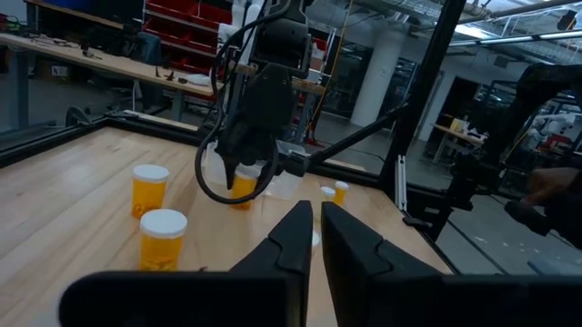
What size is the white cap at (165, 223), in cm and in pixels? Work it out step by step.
Real span ≈ 4.3 cm
Opposite edges: (140, 223), (186, 223)
Span in the image = 186 − 140 = 46 px
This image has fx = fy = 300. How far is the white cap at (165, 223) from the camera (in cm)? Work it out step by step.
Distance from the camera = focal length × real span / span in the image = 300 × 4.3 / 46 = 28.0 cm
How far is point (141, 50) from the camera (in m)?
2.718
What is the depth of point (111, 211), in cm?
38.8
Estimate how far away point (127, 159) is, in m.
0.550
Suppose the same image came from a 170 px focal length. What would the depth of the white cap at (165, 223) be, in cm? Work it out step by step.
Distance from the camera = focal length × real span / span in the image = 170 × 4.3 / 46 = 15.9 cm
